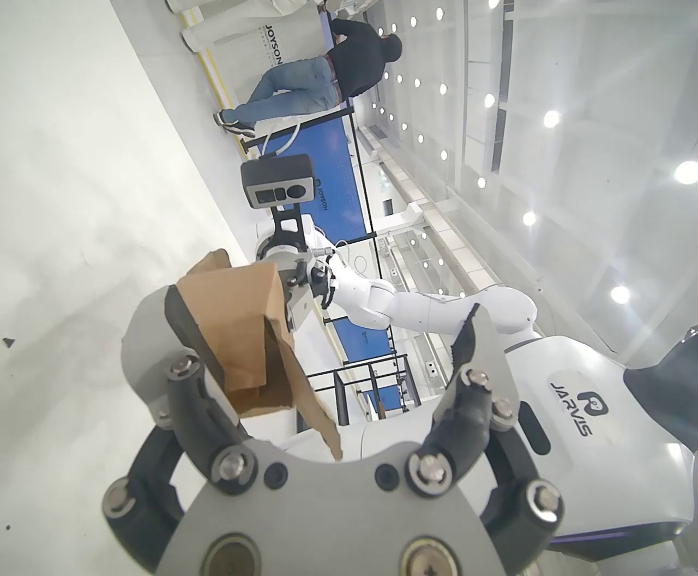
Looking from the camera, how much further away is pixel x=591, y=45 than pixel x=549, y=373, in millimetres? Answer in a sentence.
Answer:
The range offset of pixel x=591, y=45 beyond pixel x=549, y=373 is 1760 millimeters.
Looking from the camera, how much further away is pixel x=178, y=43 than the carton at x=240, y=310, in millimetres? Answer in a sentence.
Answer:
The range offset of pixel x=178, y=43 beyond the carton at x=240, y=310 is 1711 millimeters.
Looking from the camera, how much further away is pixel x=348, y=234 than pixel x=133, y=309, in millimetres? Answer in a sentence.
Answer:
The range offset of pixel x=348, y=234 beyond pixel x=133, y=309 is 3149 millimeters.
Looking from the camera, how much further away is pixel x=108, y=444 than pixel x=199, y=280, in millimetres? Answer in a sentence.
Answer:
The range offset of pixel x=108, y=444 beyond pixel x=199, y=280 is 32 millimeters.
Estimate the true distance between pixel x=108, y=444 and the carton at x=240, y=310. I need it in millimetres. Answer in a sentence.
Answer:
The distance separating pixel x=108, y=444 and the carton at x=240, y=310 is roughly 219 millimeters.
